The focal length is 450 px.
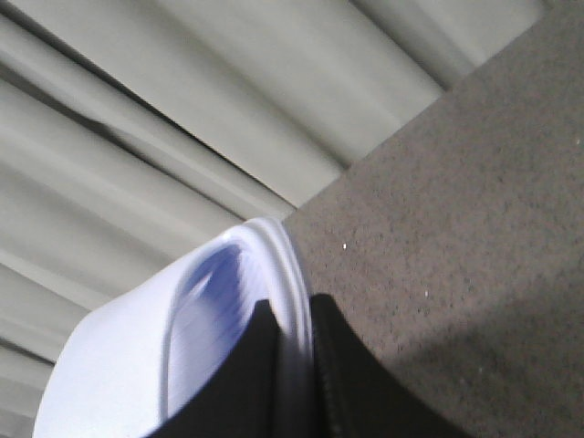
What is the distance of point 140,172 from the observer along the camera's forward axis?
0.65 m

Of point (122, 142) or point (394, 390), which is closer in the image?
point (394, 390)

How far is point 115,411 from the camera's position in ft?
0.45

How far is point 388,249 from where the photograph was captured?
472mm

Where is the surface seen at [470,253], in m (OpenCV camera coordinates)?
(0.152, 0.038, 0.389)

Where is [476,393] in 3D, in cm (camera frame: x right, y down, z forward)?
(12.7, 12.9, 31.7)

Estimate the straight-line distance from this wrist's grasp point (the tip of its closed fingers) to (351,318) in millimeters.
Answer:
352

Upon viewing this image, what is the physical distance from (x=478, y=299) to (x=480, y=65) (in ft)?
1.02

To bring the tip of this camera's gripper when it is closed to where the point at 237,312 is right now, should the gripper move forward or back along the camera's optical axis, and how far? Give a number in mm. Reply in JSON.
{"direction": "forward", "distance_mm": 33}

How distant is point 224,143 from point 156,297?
46.2cm

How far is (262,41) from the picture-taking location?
21.44 inches

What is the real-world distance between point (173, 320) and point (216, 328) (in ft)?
0.05

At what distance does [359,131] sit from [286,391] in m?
0.56

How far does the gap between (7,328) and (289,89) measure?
29.05 inches

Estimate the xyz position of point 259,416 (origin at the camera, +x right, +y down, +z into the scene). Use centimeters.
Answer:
(-0.5, 3.0, 6.5)

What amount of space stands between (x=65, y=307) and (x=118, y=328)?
30.32 inches

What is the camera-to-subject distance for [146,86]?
551mm

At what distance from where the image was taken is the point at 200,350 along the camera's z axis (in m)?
0.15

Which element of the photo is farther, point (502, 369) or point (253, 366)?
point (502, 369)

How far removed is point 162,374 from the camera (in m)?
0.14

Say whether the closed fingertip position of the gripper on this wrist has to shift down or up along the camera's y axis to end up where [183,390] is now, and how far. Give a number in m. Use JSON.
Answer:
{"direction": "down", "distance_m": 0.027}

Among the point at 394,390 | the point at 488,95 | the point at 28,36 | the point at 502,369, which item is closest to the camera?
the point at 394,390

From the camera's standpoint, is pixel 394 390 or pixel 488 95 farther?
pixel 488 95

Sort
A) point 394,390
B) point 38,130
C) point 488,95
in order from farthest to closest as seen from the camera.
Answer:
point 38,130 > point 488,95 > point 394,390

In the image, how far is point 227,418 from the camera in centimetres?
6.5

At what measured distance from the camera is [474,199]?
0.42 m

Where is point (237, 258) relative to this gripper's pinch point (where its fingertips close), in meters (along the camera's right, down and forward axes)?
(-0.020, -0.015, 0.035)
